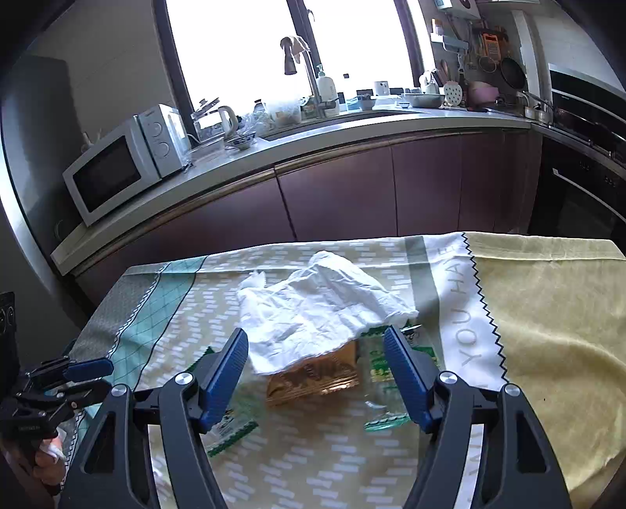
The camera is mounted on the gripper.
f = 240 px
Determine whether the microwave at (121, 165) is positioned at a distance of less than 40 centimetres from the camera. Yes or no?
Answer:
No
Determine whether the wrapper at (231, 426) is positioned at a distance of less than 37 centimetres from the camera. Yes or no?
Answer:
Yes
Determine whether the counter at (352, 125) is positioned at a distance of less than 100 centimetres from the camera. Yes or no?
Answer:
Yes
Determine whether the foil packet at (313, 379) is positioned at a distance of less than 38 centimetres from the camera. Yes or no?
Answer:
Yes
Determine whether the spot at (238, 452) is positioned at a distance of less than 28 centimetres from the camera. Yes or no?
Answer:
Yes
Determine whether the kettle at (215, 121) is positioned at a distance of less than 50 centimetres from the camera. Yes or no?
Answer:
No
